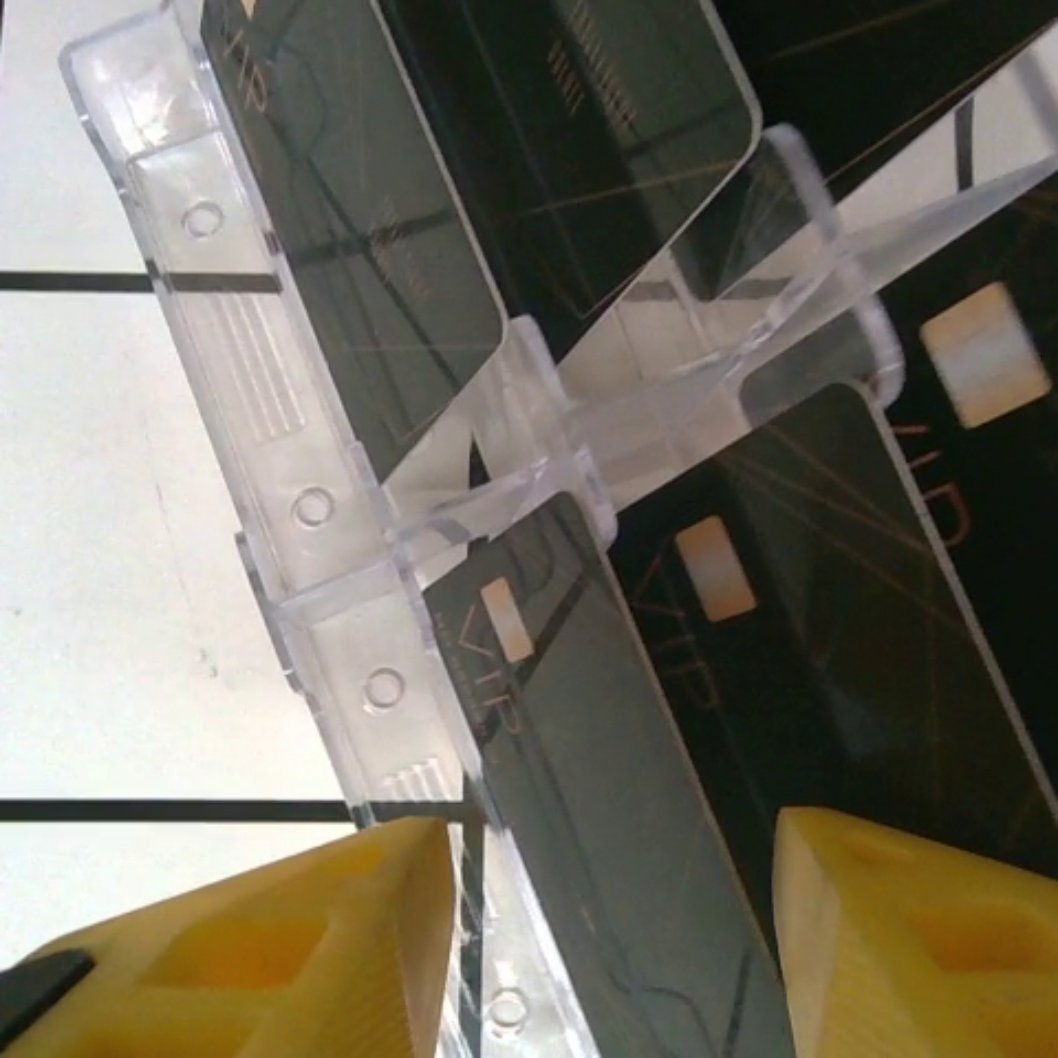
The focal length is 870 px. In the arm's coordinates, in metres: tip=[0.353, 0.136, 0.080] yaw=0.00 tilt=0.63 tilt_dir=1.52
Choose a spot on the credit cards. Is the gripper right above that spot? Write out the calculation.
Credit cards: at (858, 596)
Spot straight below the gripper: (596, 786)
Error right in the image ≈ 0.024 m
Error up in the image ≈ 0.027 m
Image right, in the arm's axes = (cos(yaw), sin(yaw)) = (cos(0.00), sin(0.00)) = (1.000, 0.000)
Image up, in the arm's axes = (-sin(yaw), cos(yaw)) = (0.000, 1.000)
Move = error right × image right + error up × image up = 0.024 × (1.000, 0.000) + 0.027 × (0.000, 1.000) = (0.024, 0.027) m
Target = tip + move = (0.353, 0.136) + (0.024, 0.027) = (0.377, 0.163) m
Length of the move = √(0.024² + 0.027²) = 0.036 m
Lined up (within 0.02 m)? 0.036 ≥ 0.02, so no
